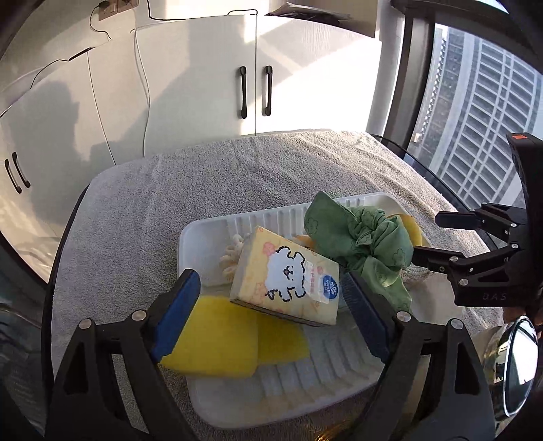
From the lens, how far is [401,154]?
0.465m

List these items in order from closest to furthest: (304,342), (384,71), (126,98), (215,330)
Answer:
(215,330), (304,342), (126,98), (384,71)

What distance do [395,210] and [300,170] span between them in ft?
0.545

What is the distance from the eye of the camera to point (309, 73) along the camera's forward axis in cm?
43.3

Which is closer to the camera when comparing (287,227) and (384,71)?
(287,227)

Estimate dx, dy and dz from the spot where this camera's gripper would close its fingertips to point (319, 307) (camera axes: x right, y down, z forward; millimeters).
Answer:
(34, 26, -2)

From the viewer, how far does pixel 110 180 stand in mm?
321

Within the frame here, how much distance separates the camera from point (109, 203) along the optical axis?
0.273 metres

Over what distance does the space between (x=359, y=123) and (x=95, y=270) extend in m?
0.745

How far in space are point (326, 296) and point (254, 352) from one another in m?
0.062

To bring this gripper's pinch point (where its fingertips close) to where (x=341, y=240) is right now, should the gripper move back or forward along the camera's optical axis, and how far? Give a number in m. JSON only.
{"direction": "forward", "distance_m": 0.038}

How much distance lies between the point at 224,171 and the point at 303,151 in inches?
6.27

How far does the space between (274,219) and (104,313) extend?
22.1cm

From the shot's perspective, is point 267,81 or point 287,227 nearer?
point 287,227

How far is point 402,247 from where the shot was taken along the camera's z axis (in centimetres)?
13.9

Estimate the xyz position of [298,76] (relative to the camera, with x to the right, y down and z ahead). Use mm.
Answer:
(71, -348, 432)

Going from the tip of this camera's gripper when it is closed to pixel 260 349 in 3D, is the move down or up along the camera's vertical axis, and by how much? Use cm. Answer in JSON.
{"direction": "down", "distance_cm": 5.8}

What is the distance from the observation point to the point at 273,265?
12.8 cm

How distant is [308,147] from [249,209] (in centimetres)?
20.9

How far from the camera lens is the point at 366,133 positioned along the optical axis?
0.487 m

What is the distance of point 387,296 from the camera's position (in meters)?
0.135

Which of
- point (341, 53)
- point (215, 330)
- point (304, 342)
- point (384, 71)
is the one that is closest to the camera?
point (215, 330)

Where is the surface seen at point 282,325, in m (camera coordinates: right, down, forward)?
(0.009, 0.079, 0.138)

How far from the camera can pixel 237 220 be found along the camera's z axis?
21.8 cm

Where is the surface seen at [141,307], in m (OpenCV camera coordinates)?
(-0.129, 0.091, 0.168)

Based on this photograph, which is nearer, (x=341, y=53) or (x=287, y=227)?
(x=287, y=227)

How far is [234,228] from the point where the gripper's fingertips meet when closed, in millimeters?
99
